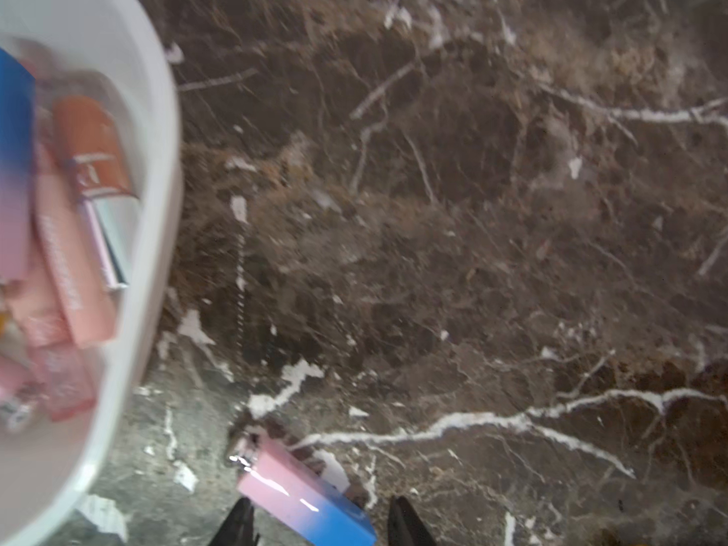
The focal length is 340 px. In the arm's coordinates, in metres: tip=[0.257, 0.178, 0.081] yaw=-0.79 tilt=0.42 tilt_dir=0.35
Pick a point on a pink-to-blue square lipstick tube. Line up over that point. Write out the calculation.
Pink-to-blue square lipstick tube: pixel (280, 485)
Where the gripper would land: (294, 394)
Offset right in the picture ≈ -0.008 m
Offset up in the picture ≈ -0.031 m
Picture right, in the arm's axes = (cos(yaw), sin(yaw)) = (cos(-0.79), sin(-0.79)) = (0.704, -0.710)
Picture up, in the arm's axes = (-sin(yaw), cos(yaw)) = (0.710, 0.704)
Move = offset right · picture right + offset up · picture up = -0.008 · (0.704, -0.710) + (-0.031) · (0.710, 0.704) = (-0.028, -0.016) m
Target = tip + move = (0.257, 0.178) + (-0.028, -0.016) = (0.229, 0.162) m
Distance to move = √((-0.028)² + (-0.016)²) = 0.032 m
Lined up before moving (within 0.02 m)? 0.032 ≥ 0.02, so no
